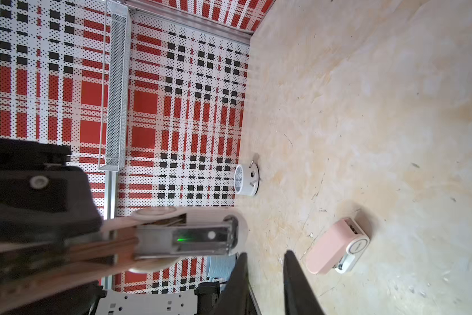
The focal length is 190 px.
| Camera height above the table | 17.9 centimeters |
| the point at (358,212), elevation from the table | 0.0 centimeters |
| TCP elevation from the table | 14.1 centimeters |
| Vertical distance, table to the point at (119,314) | 27.5 centimeters |
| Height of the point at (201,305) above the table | 12.9 centimeters |
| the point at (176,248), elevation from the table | 18.2 centimeters |
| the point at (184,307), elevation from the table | 16.5 centimeters |
